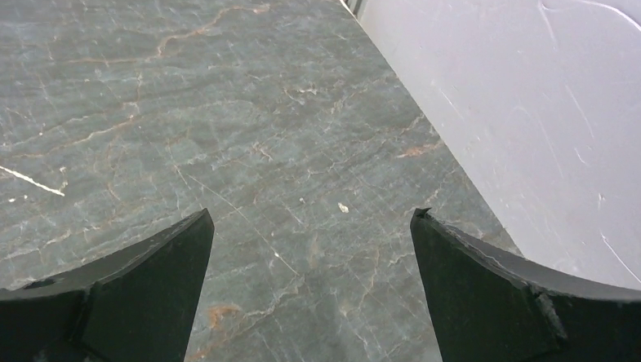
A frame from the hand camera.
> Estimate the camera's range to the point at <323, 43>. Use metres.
Somewhere near 0.445 metres.
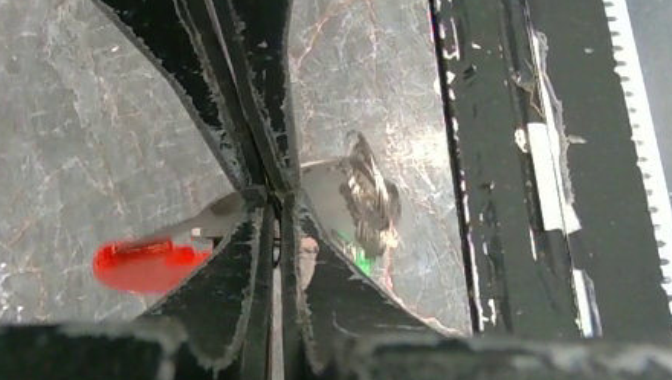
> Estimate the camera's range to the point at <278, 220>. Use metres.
Somewhere near 0.129 metres.
